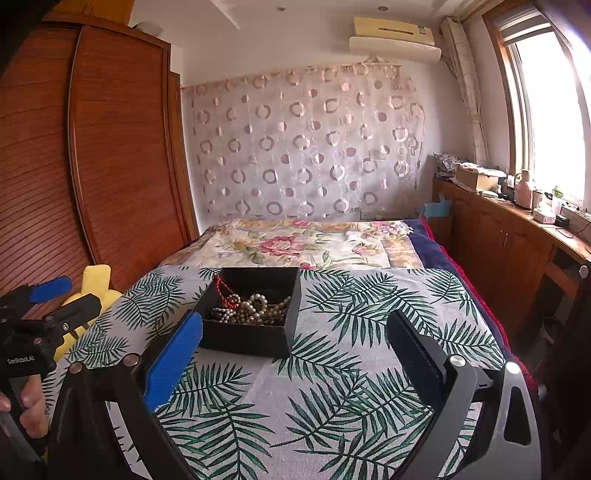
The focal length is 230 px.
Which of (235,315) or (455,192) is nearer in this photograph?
(235,315)

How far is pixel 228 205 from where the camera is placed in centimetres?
226.6

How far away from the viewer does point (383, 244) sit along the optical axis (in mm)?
1146

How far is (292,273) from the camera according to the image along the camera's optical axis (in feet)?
1.10

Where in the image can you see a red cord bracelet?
(222,293)

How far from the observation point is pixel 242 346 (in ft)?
0.82

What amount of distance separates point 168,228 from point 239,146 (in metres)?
1.18

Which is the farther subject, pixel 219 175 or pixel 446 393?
pixel 219 175

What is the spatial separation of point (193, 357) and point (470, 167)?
191.1 cm

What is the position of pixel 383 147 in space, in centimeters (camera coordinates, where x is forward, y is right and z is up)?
(180.5, 80.7, 92.5)

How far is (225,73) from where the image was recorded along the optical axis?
5.554ft

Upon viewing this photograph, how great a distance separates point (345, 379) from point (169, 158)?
1.44m

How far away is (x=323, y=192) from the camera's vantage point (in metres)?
2.09

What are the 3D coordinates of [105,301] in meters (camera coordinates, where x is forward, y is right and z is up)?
(0.524, -0.603, -0.166)

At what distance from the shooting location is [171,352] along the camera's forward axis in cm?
6.8

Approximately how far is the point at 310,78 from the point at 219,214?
1.65 metres

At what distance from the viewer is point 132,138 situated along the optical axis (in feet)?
2.76

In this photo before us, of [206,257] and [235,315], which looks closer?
[235,315]
